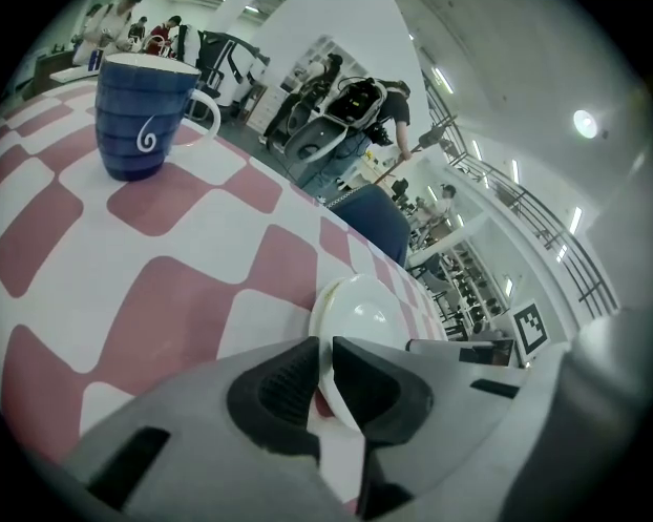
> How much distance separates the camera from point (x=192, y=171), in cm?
Maybe 12.1 cm.
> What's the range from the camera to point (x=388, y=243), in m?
Looks like 0.556 m.
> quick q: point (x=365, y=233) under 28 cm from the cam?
No.
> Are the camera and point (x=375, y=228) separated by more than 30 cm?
Yes.
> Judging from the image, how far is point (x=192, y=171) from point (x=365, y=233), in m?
Straight line: 0.466 m.
